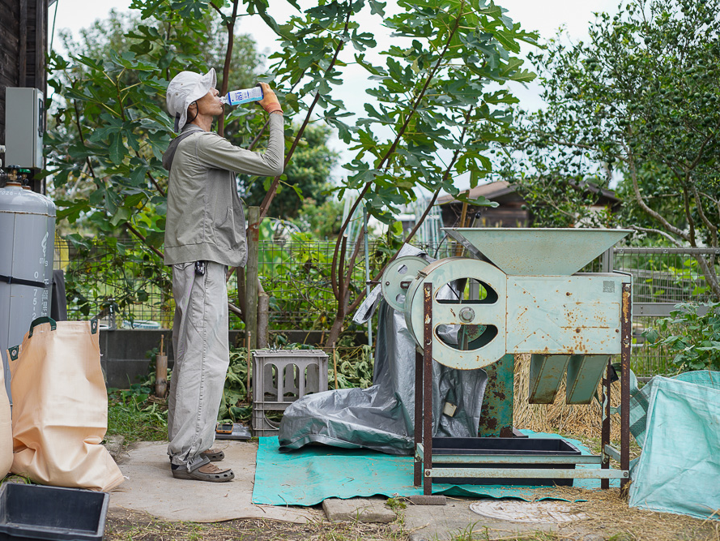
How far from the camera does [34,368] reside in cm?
283

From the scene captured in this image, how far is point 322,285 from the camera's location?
5.83m

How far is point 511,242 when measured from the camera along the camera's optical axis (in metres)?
2.95

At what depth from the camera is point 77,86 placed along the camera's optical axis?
4425 mm

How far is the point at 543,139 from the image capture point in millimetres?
6854

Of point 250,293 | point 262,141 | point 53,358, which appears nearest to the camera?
point 53,358

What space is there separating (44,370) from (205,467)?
0.88 meters

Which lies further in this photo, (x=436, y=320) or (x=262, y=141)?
(x=262, y=141)

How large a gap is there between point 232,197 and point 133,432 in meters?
1.71

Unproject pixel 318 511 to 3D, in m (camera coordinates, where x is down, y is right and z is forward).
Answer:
(0.99, -0.17, 2.86)

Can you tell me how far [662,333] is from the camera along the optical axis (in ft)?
17.3

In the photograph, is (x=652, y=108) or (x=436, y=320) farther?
(x=652, y=108)

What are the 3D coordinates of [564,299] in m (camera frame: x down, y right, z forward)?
(0.12, 0.86, 2.98)

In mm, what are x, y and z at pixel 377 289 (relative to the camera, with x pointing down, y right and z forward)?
(113, 103, 4233)

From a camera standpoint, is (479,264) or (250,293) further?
(250,293)

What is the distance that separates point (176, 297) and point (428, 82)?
7.37ft

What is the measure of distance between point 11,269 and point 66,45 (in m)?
17.5

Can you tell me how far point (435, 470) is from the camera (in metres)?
2.94

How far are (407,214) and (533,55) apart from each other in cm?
319

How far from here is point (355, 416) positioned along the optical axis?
392 cm

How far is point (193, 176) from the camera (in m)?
3.28

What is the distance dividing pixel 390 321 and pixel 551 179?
12.5ft

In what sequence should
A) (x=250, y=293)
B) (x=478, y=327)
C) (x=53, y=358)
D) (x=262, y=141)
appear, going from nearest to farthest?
1. (x=53, y=358)
2. (x=478, y=327)
3. (x=250, y=293)
4. (x=262, y=141)
